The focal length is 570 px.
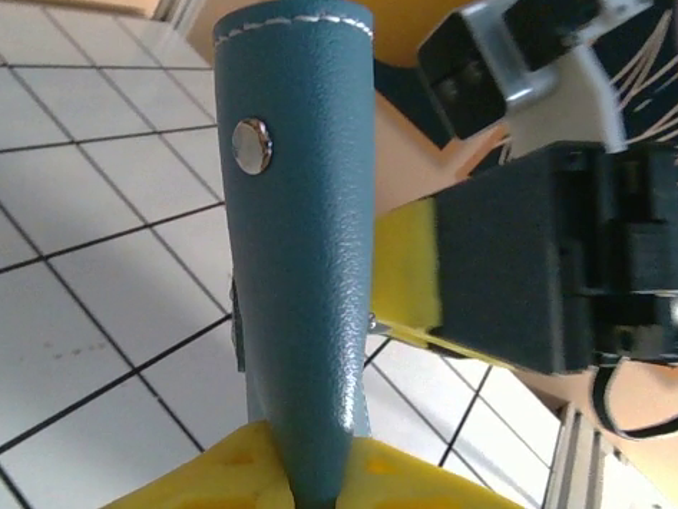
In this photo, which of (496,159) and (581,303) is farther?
(496,159)

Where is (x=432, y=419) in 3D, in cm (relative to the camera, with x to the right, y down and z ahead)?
(8.1, 14.6, 50.7)

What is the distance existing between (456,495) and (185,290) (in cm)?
37.6

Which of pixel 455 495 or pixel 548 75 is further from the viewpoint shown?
pixel 548 75

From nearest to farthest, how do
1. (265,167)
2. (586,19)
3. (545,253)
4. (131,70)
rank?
(265,167)
(545,253)
(586,19)
(131,70)

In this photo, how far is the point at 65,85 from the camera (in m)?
0.508

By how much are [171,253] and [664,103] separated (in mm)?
500

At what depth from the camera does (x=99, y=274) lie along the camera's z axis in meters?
0.383

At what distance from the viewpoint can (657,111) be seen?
0.591 meters

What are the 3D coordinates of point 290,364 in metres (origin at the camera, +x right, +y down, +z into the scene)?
(-0.006, 0.014, 0.069)

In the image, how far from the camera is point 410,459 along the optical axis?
0.082 metres

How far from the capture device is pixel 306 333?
0.068m

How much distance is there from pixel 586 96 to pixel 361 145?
0.514 feet

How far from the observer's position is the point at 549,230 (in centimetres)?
15.2

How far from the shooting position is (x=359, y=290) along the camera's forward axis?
0.070 meters

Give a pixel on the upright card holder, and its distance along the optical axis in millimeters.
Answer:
(295, 243), 66 millimeters

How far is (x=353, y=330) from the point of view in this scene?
0.070 meters
